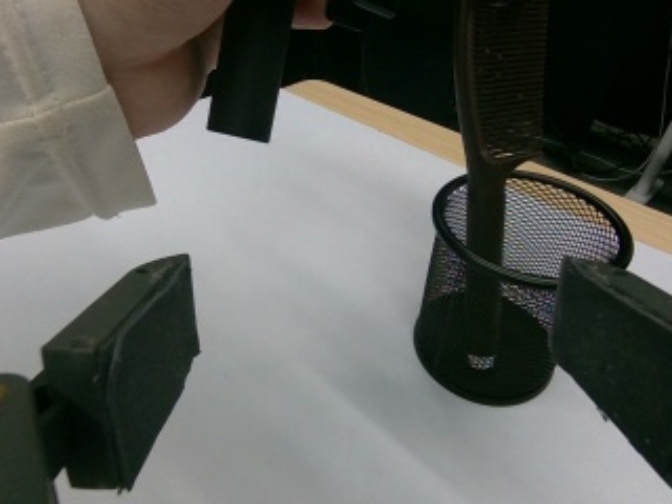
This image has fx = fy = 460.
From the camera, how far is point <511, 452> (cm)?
About 22.9 centimeters
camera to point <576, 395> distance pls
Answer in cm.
About 25.4 centimeters
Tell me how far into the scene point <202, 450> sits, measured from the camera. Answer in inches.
About 8.9 inches
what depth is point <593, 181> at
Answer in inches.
About 63.5 inches
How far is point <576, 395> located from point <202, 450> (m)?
About 0.203 meters
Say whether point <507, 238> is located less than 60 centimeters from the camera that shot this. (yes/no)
Yes
